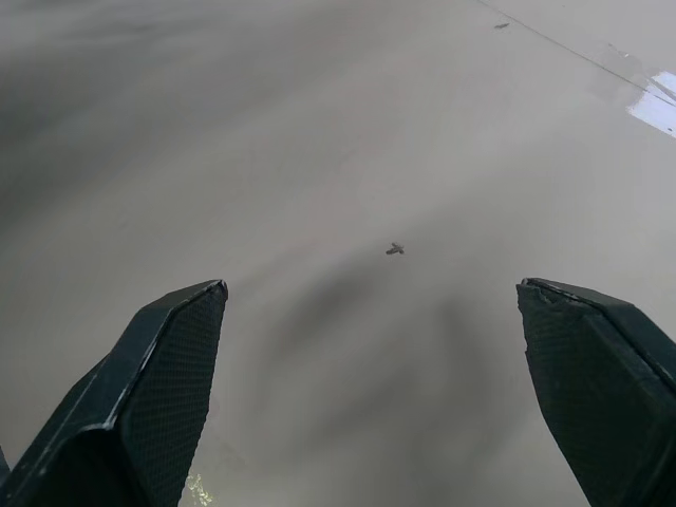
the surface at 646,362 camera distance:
6.2 cm
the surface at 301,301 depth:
15.3 cm
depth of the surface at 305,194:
18.1 cm
